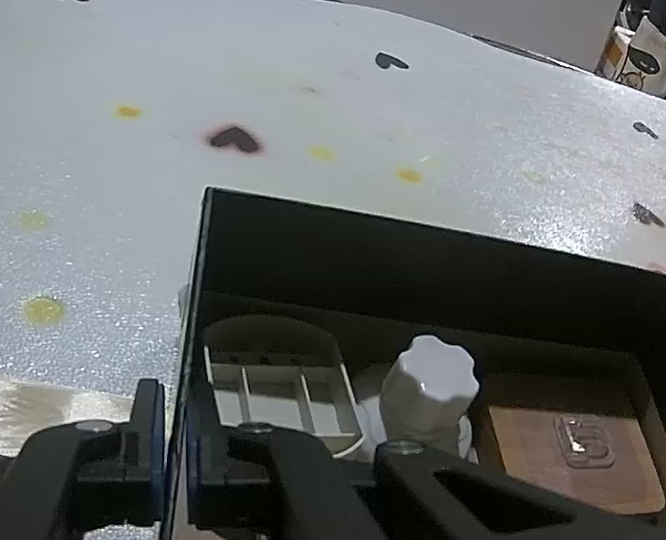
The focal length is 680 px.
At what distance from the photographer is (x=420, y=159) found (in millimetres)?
409

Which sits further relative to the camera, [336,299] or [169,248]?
[169,248]

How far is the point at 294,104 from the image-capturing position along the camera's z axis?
419 mm

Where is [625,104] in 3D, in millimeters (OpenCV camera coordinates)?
(295, -154, 610)

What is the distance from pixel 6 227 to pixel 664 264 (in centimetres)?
38.4

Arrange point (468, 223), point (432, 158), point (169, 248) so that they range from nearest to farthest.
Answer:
1. point (169, 248)
2. point (468, 223)
3. point (432, 158)

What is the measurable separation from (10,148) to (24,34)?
14.7 centimetres

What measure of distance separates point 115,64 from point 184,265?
0.622 ft

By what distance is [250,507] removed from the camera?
0.299ft

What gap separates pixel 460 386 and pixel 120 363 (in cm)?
11.9

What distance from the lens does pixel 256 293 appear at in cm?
23.8

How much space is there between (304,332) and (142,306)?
6.7cm

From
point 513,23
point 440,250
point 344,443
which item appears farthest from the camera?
point 513,23

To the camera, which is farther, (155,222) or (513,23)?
(513,23)

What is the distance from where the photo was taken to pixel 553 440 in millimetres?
243

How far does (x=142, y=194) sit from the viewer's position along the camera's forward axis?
1.023 feet

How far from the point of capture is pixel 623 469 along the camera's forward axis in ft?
0.790

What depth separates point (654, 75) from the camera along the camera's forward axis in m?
1.231

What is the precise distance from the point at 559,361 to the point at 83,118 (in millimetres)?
271

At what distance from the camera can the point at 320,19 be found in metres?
0.546

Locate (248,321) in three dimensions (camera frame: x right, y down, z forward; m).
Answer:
(-0.029, 0.018, 0.233)

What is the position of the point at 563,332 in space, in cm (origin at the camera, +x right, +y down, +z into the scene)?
(9.5, 2.6, 26.6)

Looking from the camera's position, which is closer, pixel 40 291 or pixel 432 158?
pixel 40 291
